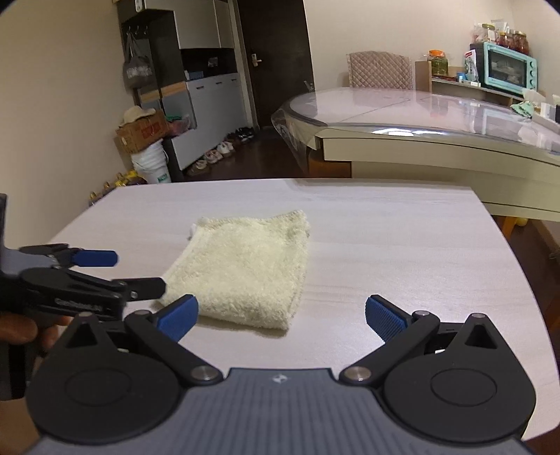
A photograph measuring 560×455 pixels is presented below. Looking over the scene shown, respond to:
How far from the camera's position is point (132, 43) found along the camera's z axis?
161.1 cm

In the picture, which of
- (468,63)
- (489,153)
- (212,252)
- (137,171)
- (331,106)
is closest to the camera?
(212,252)

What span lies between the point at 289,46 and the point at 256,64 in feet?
1.75

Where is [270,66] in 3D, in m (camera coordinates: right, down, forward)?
(-0.121, -2.264, 2.888)

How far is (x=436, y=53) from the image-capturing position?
110.2 centimetres

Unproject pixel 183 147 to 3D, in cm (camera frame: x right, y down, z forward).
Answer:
(-89.7, -84.4, 220.2)

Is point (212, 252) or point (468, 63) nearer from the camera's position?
point (212, 252)

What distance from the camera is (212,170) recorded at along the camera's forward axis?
7.835ft

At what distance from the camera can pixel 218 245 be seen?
0.918 ft

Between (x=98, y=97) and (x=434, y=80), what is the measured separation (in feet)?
7.94

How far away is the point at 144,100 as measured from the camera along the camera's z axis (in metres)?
2.04

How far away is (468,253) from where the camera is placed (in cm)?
23.6

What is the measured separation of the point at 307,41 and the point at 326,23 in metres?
1.54

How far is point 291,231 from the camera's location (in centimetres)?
28.8

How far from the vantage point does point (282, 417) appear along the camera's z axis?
0.04 meters

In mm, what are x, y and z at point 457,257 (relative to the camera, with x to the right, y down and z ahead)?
(193, 21, 234)

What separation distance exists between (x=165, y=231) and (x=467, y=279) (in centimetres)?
39.5

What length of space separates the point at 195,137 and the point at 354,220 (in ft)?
7.94

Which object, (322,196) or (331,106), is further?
(331,106)

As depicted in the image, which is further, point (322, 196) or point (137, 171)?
point (137, 171)

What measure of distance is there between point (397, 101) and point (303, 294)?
2.007ft

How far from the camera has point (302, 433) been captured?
0.04 meters

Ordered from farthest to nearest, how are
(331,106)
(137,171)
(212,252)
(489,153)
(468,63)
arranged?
(137,171) → (468,63) → (331,106) → (489,153) → (212,252)
